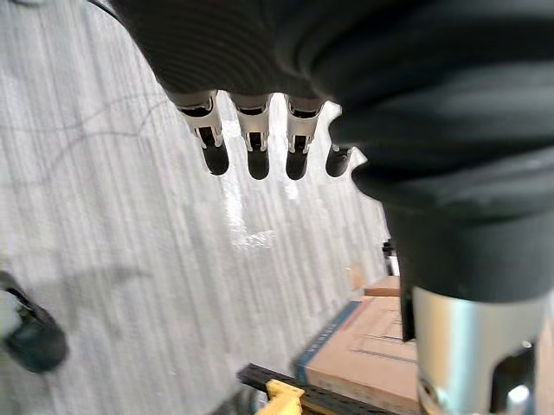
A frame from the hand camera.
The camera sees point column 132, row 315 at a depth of 52.6 centimeters.
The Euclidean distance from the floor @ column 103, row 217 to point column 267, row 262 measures 43.2 centimeters.
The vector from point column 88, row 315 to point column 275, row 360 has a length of 49.6 centimeters.
